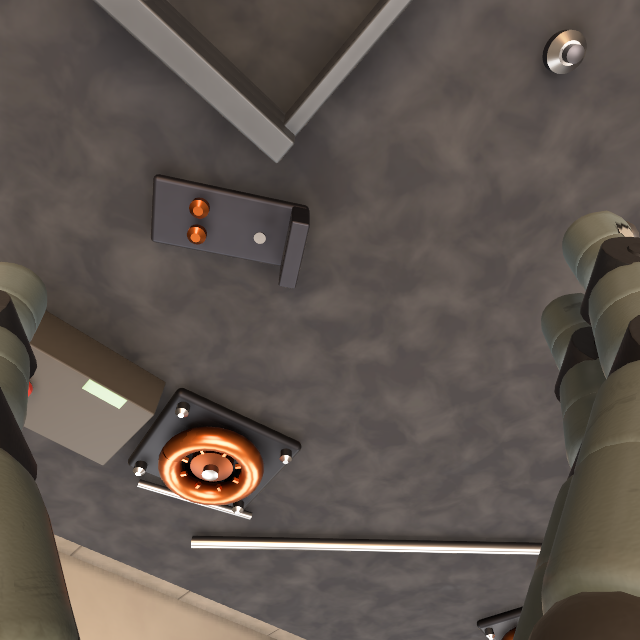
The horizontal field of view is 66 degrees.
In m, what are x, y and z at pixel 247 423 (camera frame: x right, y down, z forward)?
(-0.081, 0.115, 0.542)

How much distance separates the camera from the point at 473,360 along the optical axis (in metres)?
0.515

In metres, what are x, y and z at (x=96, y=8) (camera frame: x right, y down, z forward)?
(-0.155, -0.216, 0.339)

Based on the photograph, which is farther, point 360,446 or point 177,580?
point 177,580

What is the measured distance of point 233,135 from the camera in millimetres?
386

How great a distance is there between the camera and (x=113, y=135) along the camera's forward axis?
1.261 feet

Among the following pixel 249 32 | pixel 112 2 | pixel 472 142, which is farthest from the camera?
pixel 472 142

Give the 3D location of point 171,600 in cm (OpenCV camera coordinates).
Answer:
(-63.5, 119.9, 208.5)

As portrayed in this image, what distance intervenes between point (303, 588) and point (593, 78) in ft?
2.443

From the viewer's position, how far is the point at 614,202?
1.390ft

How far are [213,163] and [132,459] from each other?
36.1 cm

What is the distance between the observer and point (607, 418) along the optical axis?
63 mm

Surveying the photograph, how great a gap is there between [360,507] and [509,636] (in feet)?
1.302

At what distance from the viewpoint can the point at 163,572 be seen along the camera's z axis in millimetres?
718

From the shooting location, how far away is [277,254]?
43.2 centimetres

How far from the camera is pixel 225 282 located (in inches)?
18.03

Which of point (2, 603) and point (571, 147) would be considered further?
point (571, 147)

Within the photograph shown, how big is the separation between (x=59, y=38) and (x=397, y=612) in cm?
87.1

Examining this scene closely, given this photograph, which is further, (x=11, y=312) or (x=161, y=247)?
(x=161, y=247)

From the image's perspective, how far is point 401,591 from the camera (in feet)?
2.498

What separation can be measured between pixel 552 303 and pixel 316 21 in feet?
0.999

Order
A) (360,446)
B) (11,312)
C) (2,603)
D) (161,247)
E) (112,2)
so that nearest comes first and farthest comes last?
1. (2,603)
2. (11,312)
3. (112,2)
4. (161,247)
5. (360,446)

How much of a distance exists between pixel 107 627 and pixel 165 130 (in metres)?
2.079
